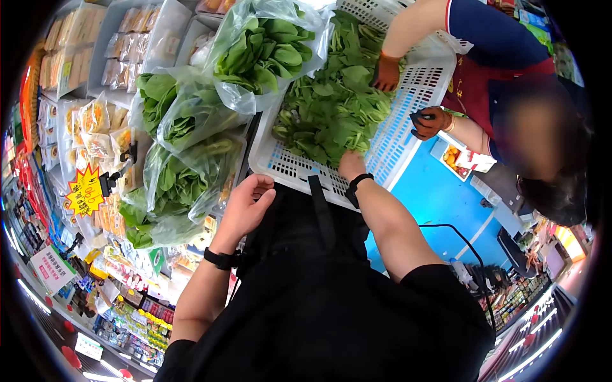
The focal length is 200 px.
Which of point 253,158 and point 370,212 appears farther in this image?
point 253,158

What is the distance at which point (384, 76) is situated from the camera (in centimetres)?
46.3

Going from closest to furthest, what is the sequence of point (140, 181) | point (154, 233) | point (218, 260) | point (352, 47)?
1. point (218, 260)
2. point (154, 233)
3. point (140, 181)
4. point (352, 47)

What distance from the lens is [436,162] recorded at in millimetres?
1502

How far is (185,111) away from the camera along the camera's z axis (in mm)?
296

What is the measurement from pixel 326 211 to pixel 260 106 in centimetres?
28.2

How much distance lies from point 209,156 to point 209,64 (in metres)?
0.23

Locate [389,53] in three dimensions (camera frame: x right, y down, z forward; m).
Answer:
(0.235, -0.346, 0.399)

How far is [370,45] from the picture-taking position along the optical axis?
0.52m

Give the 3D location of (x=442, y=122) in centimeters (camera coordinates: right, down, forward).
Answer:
(37.0, -15.8, 39.6)

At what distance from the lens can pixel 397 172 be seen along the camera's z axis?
20.70 inches

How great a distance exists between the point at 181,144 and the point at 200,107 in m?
0.08

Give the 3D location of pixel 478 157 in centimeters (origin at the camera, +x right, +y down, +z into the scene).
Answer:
(148.5, -21.4, 112.7)

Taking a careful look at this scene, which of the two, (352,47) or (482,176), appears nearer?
(352,47)

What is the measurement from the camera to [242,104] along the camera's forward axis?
0.861 ft

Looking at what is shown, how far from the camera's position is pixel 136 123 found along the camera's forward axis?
1.084ft

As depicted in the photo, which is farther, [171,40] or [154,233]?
[154,233]

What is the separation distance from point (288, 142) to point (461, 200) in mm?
2197

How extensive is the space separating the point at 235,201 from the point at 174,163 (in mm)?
188

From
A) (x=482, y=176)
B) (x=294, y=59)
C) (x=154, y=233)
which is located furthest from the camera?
(x=482, y=176)

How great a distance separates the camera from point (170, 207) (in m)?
0.45

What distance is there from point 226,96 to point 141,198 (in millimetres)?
380

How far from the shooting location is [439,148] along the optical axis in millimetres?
1365
